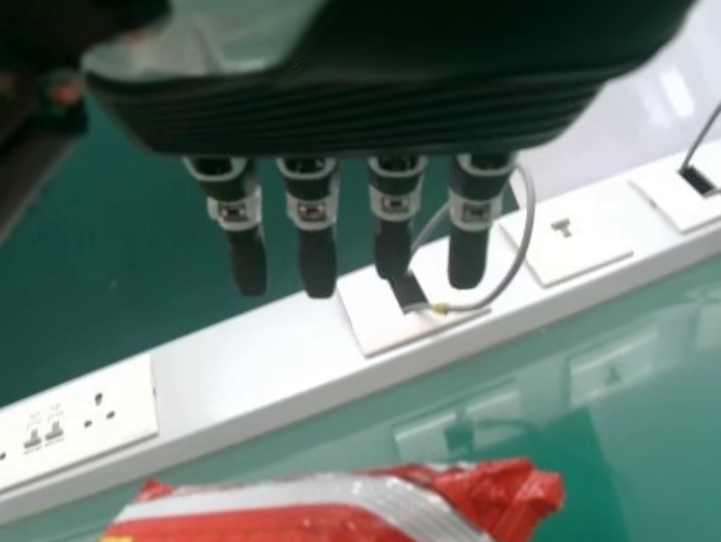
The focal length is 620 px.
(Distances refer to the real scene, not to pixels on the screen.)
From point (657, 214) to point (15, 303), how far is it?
0.582 meters

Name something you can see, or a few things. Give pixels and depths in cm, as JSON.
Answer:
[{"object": "pale strip", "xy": [257, 356], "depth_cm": 49.7}, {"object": "socket panel", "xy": [55, 430], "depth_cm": 47.2}]

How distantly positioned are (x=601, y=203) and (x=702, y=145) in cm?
13.0

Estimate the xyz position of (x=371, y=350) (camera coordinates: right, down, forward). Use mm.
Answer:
(8, 59, 464)

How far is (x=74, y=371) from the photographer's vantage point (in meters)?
0.544

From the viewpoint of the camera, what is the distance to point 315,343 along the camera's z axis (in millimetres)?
491

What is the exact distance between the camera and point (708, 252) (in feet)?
1.485

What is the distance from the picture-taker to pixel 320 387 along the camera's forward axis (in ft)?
1.498

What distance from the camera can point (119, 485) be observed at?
1.473 ft

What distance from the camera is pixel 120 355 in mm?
548

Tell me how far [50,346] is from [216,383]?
187 mm

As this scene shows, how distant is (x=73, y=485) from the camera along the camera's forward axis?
0.441m

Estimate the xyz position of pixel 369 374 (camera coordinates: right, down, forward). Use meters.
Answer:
(0.007, 0.077, 0.458)

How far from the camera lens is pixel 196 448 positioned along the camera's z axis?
45.6 cm

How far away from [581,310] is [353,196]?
0.226m
